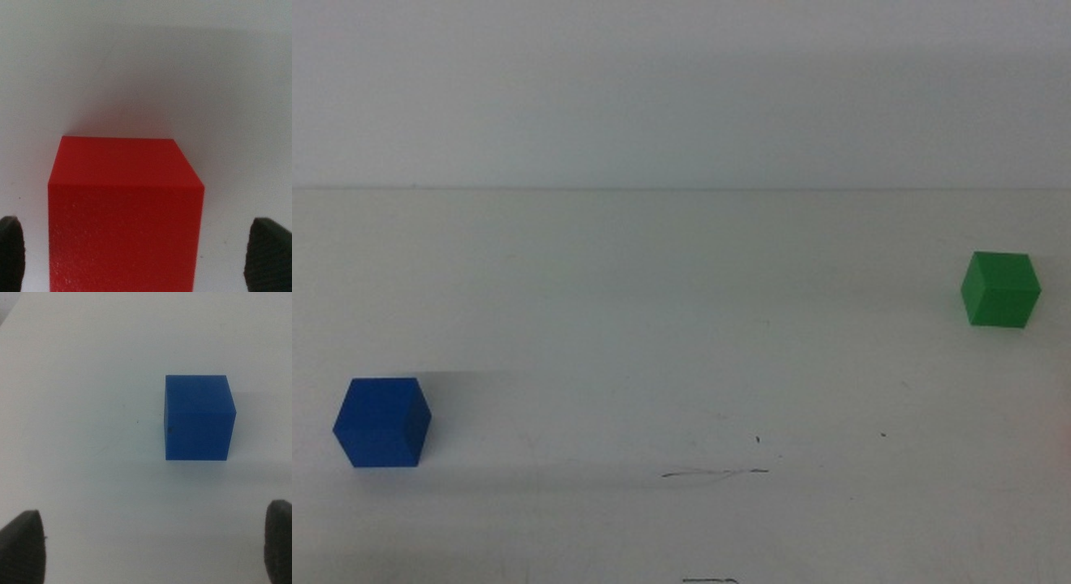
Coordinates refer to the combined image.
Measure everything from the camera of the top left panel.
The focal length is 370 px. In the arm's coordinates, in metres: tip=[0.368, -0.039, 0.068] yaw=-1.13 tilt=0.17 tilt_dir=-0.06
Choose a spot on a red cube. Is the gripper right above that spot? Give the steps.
Red cube: at (125, 219)
Going straight down, the gripper lands at: (133, 246)
Offset right in the picture ≈ -0.003 m
Offset up in the picture ≈ 0.012 m
Picture right, in the arm's axes = (cos(yaw), sin(yaw)) = (cos(-1.13), sin(-1.13)) = (0.427, -0.904)
Picture up, in the arm's axes = (-sin(yaw), cos(yaw)) = (0.904, 0.427)
Move = offset right × picture right + offset up × picture up = -0.003 × (0.427, -0.904) + 0.012 × (0.904, 0.427) = (0.010, 0.008) m
New position = tip + move = (0.368, -0.039) + (0.010, 0.008) = (0.378, -0.031) m
Distance to move = √(0.010² + 0.008²) = 0.013 m
Lined up (within 0.02 m)? 0.013 < 0.02, so yes
